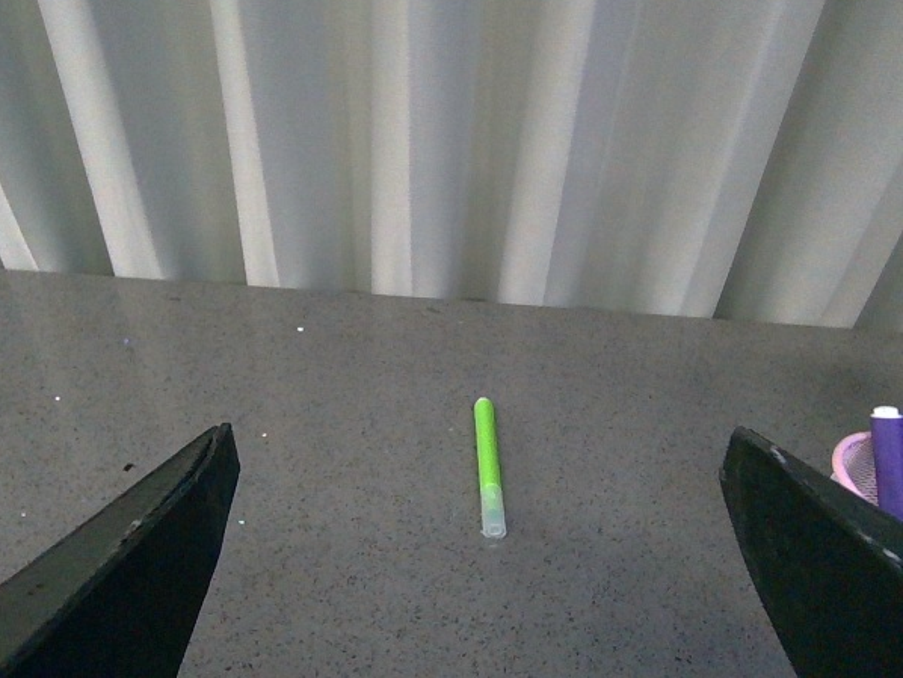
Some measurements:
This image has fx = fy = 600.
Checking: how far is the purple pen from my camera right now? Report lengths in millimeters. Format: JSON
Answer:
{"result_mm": 354}
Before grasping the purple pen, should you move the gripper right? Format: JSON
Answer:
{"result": true}
